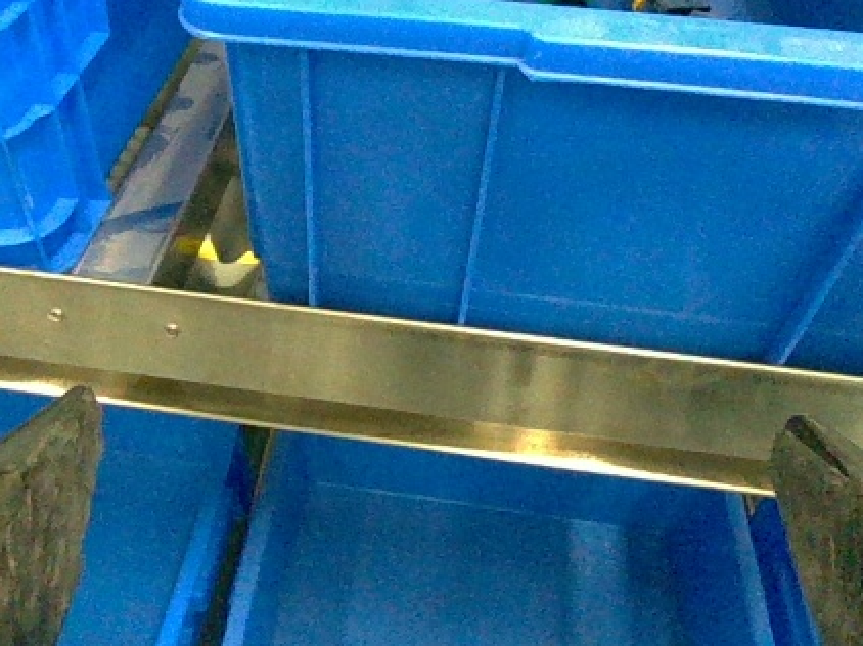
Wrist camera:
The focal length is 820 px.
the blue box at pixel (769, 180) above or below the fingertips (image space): above
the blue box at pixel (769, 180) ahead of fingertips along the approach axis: 18.4 centimetres
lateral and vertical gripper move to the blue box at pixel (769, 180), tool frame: right 13.8 centimetres and down 5.6 centimetres
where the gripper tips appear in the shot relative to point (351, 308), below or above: below
